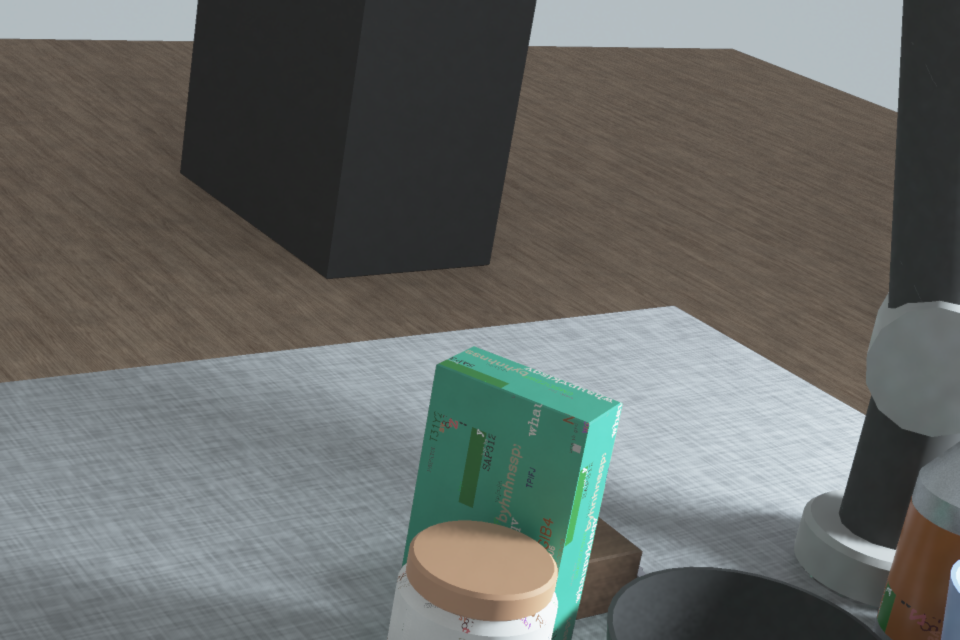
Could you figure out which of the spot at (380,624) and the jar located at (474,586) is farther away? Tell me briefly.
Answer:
The spot at (380,624), by depth.
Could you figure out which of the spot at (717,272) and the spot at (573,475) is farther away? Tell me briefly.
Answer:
The spot at (717,272), by depth.
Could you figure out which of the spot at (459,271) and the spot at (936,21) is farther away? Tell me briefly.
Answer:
The spot at (459,271), by depth.
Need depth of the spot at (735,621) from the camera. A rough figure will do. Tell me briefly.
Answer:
The depth is 93 cm.
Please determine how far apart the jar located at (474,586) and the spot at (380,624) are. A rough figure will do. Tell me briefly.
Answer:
It's about 17 cm.
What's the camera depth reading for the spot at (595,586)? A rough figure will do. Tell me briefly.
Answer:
97 cm.
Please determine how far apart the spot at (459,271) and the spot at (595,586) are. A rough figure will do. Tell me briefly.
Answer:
Around 288 cm, point to point.
